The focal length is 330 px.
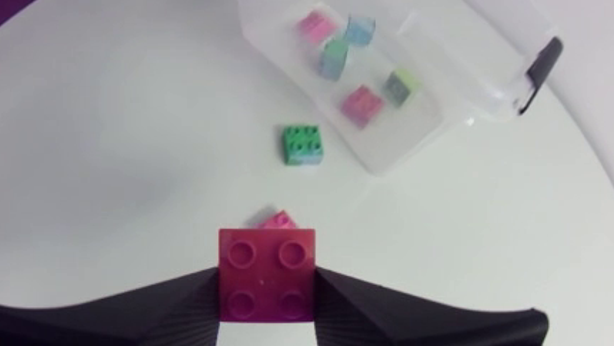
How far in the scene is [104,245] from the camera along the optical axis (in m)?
0.236

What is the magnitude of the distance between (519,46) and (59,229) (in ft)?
2.387

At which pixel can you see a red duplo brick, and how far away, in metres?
(266,276), 0.097 metres

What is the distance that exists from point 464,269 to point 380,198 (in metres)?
0.117

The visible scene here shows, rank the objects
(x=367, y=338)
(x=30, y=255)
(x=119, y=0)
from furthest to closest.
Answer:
1. (x=119, y=0)
2. (x=30, y=255)
3. (x=367, y=338)

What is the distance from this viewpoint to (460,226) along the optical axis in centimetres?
30.9

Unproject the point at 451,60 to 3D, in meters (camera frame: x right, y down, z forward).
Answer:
(0.073, -0.056, 0.144)

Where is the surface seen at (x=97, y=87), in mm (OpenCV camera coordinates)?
(-224, -97, 292)

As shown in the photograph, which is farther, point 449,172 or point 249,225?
point 449,172

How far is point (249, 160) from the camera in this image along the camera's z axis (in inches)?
11.49

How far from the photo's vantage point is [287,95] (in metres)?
0.329

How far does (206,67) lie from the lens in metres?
0.325

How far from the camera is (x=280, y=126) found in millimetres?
313

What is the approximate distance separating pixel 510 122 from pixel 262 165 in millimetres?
349

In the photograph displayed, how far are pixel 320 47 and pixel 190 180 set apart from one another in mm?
160

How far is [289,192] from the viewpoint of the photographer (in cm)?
28.8

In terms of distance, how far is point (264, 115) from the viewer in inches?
12.37
